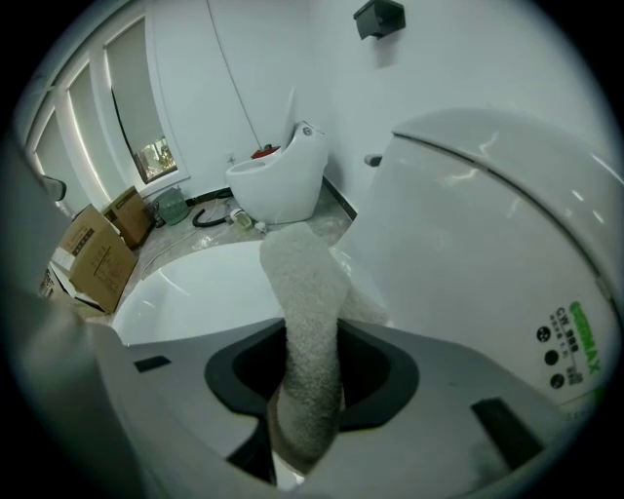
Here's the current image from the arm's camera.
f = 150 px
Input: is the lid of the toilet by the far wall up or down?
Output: Up
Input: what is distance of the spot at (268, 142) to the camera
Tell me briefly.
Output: Looks like 4.2 feet.
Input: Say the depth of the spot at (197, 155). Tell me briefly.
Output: Approximately 3.9 feet.
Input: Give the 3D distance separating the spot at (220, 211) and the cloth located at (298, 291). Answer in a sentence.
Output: My estimate is 5.0 feet.
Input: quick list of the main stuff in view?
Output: Toilets, cardboard boxes, black hose, greenish clear jug, white fuzzy cloth, windows, gripper
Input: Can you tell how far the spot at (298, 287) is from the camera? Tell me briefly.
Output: Close to 0.3 feet.
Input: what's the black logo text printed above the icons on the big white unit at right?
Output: The logo text is green, not black
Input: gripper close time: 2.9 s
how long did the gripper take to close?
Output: The gripper took 2.9 s to close.
